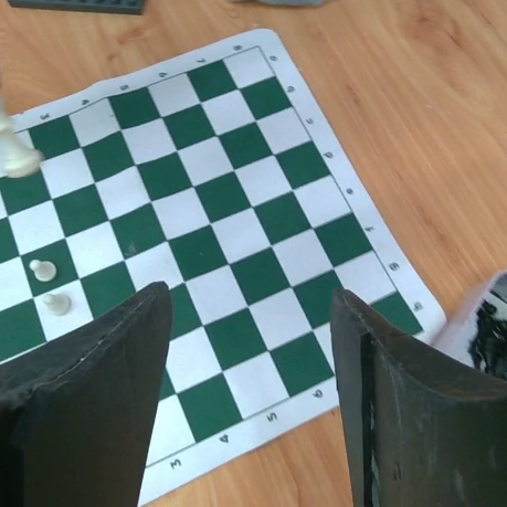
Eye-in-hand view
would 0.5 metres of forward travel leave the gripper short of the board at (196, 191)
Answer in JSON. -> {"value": false}
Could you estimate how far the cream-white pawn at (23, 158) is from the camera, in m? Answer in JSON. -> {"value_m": 0.236}
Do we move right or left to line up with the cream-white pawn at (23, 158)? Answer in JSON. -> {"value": "left"}
